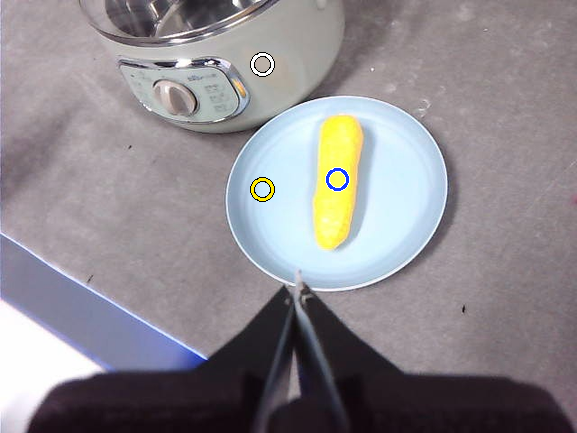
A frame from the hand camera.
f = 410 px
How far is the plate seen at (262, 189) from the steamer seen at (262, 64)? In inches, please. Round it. 5
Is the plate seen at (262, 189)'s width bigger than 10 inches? no
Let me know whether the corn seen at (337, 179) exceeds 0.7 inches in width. yes
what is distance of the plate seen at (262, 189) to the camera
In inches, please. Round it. 16
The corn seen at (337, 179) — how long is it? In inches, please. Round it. 5
